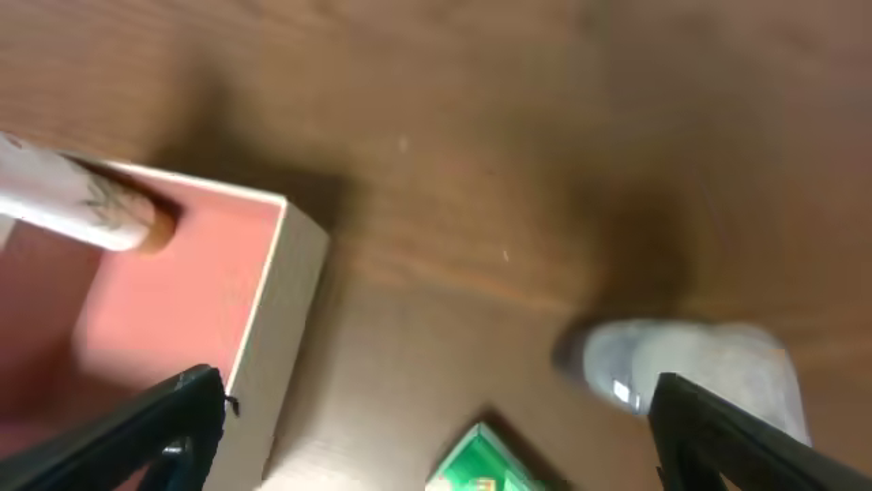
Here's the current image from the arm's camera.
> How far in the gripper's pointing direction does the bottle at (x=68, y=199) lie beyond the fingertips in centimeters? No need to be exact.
18 cm
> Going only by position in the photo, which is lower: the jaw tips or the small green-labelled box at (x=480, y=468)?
The small green-labelled box at (x=480, y=468)
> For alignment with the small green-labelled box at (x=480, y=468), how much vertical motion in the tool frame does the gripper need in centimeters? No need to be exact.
Down: 18 cm
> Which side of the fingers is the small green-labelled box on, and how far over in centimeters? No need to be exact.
Right: 3 cm
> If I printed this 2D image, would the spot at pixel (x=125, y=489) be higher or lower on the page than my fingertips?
Lower
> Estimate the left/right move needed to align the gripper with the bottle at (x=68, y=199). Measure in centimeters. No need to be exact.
Left: 22 cm
